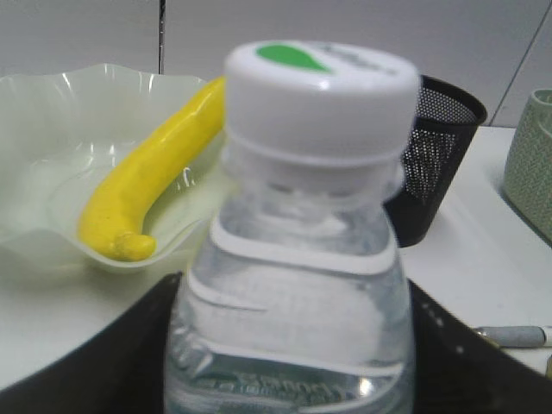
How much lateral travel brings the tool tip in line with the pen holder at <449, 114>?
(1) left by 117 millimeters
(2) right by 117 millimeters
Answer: (2)
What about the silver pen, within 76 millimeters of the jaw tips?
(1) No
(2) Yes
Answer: (1)
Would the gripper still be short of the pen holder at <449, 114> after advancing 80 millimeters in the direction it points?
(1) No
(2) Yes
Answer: (2)
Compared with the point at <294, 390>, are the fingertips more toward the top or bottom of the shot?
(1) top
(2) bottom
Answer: (1)
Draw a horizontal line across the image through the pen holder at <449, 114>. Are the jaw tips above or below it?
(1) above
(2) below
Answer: (2)
